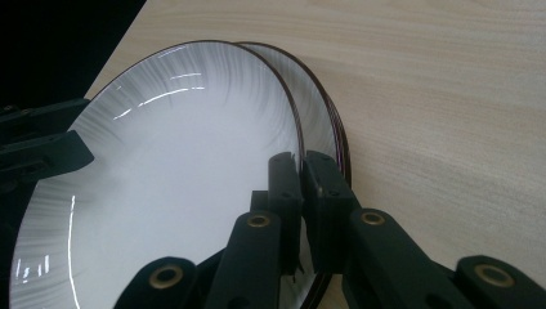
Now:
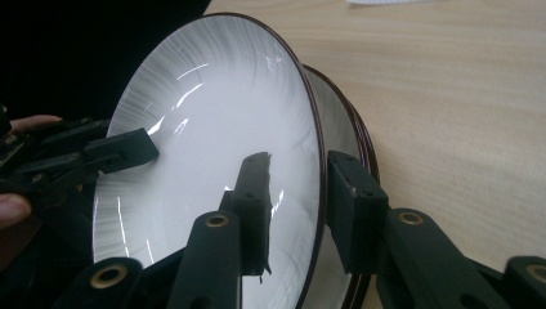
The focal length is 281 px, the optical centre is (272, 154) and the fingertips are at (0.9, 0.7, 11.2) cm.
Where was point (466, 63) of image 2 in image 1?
[415, 55]
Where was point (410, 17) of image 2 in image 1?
[366, 11]
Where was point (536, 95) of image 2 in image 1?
[468, 83]
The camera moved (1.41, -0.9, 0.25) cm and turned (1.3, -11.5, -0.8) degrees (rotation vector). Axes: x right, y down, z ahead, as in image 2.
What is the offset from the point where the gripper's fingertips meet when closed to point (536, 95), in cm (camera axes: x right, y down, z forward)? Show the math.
Match in image 1: (468, 83)
Lens distortion: small
Corrected for the turn = (468, 83) rotated by (-1.3, 11.5, 0.8) degrees = (567, 81)
Shift in x = 567 - 536 = 31 px
Pixels from centre = 567 - 272 = 295 px
Depth = (focal length * move right - pixels from centre * move ahead) / shift = (281 * 1.41 - 295 * 0.25) / 31 = (396.21 - 73.75) / 31 = 322.46 / 31 = 10.4 cm
Right of the camera = (x - centre x) * depth / focal length = (536 - 272) * 10.4 / 281 = 9.8 cm
Down from the camera = (y - centre y) * depth / focal length = (95 - 154) * 10.4 / 281 = -2.2 cm
Offset = (right, down, depth) - fingertips = (9.8, -2.2, 10.4) - (0.9, 0.7, 11.2) = (8.9, -2.9, -0.8) cm
Between the fingers? no
